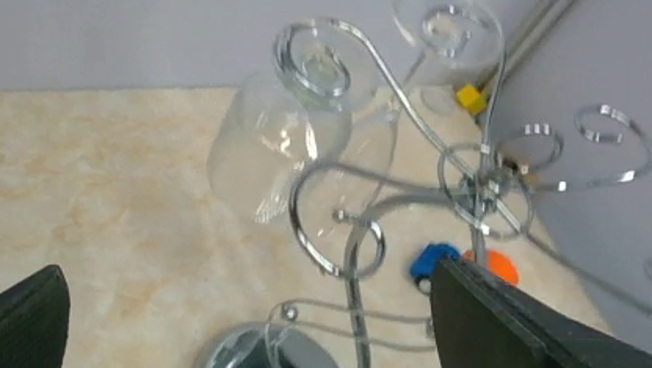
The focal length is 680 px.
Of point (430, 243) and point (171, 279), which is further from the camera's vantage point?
point (430, 243)

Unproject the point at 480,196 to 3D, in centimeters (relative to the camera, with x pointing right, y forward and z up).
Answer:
(7.6, 35.0, -0.6)

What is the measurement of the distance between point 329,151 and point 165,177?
361mm

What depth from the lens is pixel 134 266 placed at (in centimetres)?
60.3

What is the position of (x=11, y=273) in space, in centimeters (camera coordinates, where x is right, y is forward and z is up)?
(-26.7, 54.8, -7.6)

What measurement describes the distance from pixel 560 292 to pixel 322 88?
0.593m

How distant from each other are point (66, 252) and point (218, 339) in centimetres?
15.6

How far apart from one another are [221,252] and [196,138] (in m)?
0.145

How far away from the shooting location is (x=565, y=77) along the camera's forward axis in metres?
0.928

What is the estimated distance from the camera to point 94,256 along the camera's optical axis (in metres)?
0.593

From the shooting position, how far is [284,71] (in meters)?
0.335

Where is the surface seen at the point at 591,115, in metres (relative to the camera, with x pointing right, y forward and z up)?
(0.335, 0.898, 0.088)

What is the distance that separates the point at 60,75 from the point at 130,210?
0.549 ft

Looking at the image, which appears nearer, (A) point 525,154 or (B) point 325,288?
(A) point 525,154

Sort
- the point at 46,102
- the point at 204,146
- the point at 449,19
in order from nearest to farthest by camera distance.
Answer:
the point at 449,19 < the point at 46,102 < the point at 204,146

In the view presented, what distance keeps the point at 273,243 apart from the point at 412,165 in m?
0.247

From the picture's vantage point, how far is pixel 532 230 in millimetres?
880

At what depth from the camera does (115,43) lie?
0.676m

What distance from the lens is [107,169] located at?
2.148ft

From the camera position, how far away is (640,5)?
0.837m

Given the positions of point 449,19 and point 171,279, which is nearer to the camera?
point 449,19

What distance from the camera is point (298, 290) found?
0.667m

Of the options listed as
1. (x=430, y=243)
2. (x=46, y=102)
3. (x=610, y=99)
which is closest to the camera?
(x=46, y=102)
